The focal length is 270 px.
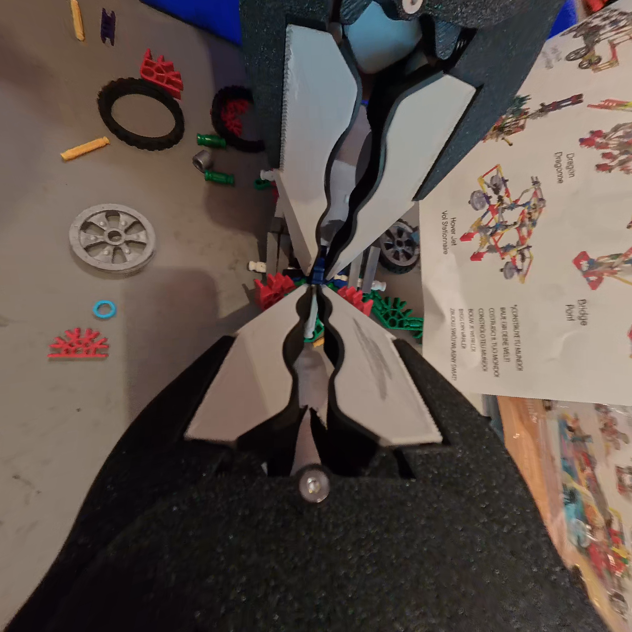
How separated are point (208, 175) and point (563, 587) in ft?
0.70

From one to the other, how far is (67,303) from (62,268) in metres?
0.02

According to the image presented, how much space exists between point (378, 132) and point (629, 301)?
10.6cm

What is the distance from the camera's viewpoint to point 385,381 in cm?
7.9

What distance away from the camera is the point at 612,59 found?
4.20 inches

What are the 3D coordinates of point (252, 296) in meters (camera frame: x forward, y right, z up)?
(0.171, -0.041, 0.013)

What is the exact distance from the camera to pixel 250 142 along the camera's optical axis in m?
0.18

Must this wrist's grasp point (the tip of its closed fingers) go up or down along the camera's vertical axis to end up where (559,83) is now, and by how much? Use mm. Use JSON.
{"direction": "up", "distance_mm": 84}

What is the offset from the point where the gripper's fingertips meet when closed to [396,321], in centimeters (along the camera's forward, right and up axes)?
(4.5, 6.0, -1.9)

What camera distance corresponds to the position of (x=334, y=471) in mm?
167

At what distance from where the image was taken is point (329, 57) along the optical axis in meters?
0.08

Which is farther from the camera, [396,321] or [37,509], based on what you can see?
[396,321]

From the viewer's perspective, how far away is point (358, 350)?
0.297ft

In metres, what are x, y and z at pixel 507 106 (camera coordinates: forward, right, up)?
(0.093, 0.067, 0.073)

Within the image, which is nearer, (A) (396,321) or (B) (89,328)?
(B) (89,328)

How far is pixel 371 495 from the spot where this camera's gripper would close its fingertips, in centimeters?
11.4

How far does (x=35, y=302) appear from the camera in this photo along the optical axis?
0.13 meters

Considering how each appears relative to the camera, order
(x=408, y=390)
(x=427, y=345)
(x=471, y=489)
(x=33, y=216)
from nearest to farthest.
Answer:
(x=471, y=489) < (x=408, y=390) < (x=427, y=345) < (x=33, y=216)

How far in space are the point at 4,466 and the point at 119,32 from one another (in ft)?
0.83

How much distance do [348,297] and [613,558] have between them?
339 millimetres

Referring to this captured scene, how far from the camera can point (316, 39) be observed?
0.261 feet

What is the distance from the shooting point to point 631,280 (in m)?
0.09

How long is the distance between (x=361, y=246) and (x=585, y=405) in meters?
0.30

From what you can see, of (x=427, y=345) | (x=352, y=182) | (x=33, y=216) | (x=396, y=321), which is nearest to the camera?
(x=427, y=345)

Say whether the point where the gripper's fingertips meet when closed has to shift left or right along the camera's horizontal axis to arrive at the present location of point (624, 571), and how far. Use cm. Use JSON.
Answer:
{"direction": "right", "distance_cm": 27.2}

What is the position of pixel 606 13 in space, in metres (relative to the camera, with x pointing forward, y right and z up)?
(0.117, 0.129, 0.134)

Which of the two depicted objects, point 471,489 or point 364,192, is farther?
point 364,192
